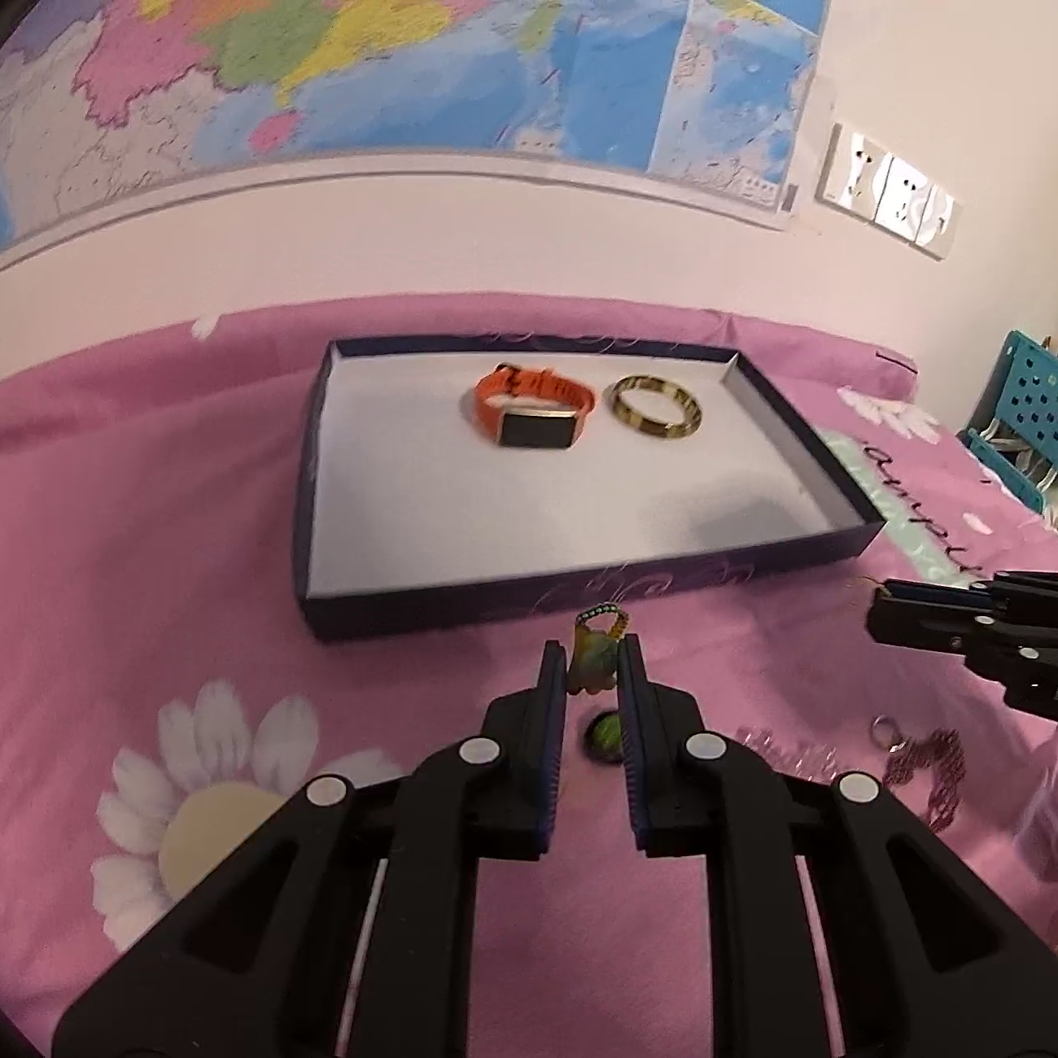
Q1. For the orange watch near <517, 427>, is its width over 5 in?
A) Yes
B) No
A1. B

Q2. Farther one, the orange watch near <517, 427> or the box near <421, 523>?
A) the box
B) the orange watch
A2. B

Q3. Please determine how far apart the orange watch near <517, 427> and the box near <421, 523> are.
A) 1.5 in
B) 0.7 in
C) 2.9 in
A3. C

